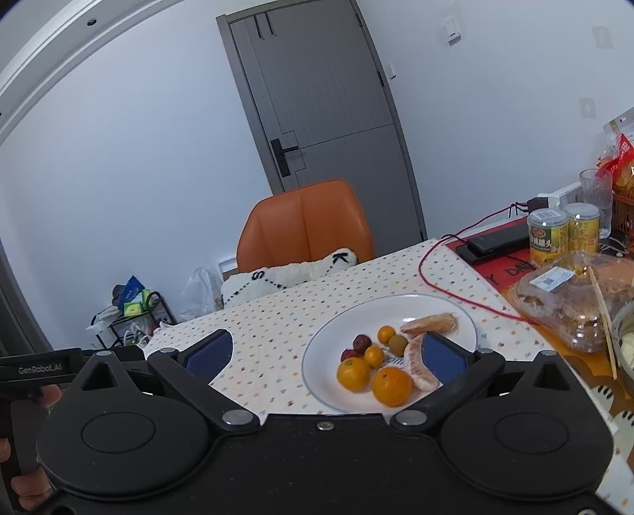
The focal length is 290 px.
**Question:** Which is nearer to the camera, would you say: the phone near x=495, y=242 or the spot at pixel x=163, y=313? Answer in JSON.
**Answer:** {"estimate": "phone near x=495, y=242"}

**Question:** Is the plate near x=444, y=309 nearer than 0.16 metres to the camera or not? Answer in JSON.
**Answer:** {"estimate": false}

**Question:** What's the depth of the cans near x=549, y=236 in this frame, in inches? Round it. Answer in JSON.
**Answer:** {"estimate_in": 14}

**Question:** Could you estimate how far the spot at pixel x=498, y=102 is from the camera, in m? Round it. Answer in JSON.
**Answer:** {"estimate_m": 0.77}

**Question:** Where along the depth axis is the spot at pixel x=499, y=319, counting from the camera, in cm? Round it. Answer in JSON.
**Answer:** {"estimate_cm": 34}

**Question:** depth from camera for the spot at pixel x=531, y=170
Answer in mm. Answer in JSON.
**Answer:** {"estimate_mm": 753}

